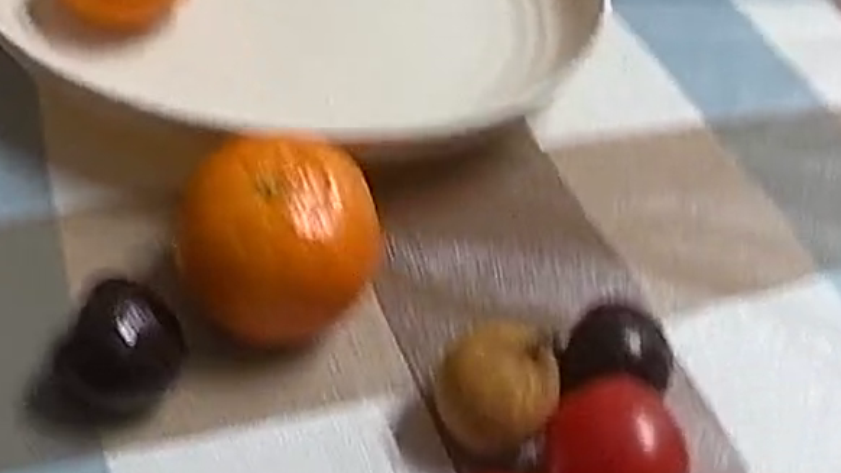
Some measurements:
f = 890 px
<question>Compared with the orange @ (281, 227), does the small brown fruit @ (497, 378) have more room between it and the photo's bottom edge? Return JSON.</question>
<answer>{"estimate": "no"}</answer>
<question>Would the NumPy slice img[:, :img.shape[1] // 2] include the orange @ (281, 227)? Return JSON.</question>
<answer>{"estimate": "yes"}</answer>
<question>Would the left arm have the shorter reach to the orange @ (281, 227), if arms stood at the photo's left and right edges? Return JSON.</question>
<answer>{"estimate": "yes"}</answer>
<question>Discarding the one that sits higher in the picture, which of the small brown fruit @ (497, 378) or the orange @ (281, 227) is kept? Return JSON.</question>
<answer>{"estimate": "the small brown fruit"}</answer>
